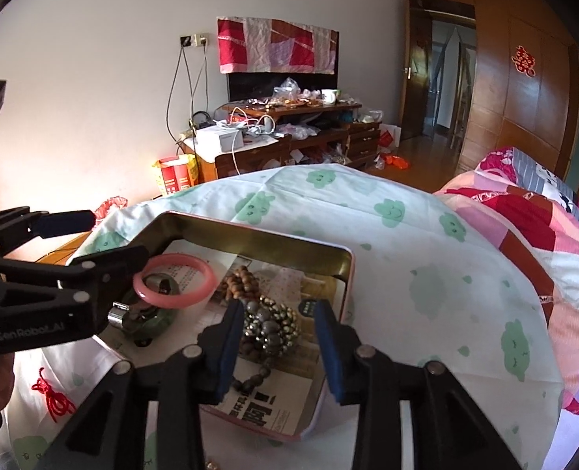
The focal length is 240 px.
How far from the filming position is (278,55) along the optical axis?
1.17 meters

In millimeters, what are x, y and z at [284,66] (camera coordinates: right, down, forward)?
(-18, -1056, 1240)

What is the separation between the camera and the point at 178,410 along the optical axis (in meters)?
0.05

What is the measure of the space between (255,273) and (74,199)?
56.90 inches

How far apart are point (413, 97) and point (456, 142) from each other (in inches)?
56.44

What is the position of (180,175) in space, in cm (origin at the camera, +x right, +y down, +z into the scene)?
(-57.0, -32.0, 115.5)

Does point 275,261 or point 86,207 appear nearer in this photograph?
point 275,261

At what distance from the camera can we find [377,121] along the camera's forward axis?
1619 mm

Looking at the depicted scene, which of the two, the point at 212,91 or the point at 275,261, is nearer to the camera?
the point at 275,261

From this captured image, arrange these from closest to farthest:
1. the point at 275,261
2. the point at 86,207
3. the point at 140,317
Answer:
1. the point at 140,317
2. the point at 275,261
3. the point at 86,207

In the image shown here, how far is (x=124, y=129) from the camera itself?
3.302 ft

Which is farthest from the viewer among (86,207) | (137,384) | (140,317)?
(86,207)

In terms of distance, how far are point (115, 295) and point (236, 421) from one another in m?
0.17

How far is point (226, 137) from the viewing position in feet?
3.19

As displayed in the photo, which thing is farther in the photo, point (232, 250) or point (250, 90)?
point (250, 90)

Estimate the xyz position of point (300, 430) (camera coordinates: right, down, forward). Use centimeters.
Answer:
(0.9, 12.2, 11.5)

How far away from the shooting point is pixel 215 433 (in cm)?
11.4

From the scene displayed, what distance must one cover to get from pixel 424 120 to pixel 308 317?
4.02 m

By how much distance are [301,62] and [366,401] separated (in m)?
1.72

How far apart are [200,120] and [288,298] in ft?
4.61

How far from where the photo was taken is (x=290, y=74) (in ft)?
4.33

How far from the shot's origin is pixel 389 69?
2028 mm

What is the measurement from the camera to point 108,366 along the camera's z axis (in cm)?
13.7
